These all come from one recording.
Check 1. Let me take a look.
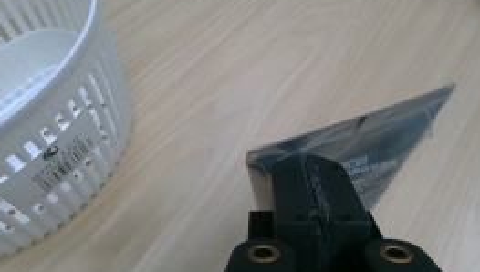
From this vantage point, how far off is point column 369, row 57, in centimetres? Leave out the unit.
30
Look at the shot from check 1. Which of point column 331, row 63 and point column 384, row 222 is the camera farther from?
point column 331, row 63
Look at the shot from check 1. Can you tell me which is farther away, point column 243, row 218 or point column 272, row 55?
point column 272, row 55
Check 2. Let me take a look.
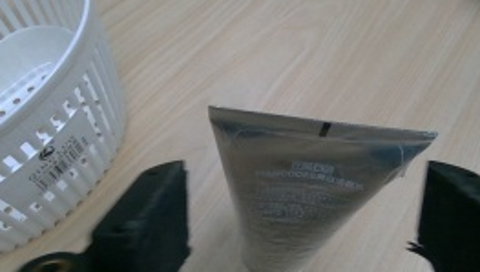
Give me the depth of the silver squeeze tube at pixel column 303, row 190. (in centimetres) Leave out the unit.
12
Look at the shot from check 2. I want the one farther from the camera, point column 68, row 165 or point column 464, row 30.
point column 464, row 30
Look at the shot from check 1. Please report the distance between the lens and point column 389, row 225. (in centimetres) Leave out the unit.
23
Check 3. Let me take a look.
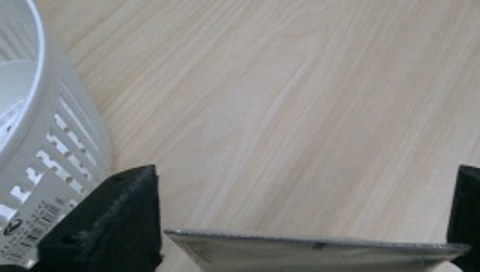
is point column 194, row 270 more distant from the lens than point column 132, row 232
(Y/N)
Y
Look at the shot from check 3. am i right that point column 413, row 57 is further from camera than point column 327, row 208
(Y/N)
Y
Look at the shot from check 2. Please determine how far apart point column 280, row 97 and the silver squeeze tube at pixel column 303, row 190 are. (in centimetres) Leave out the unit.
17
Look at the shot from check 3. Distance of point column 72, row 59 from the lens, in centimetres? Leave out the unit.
28
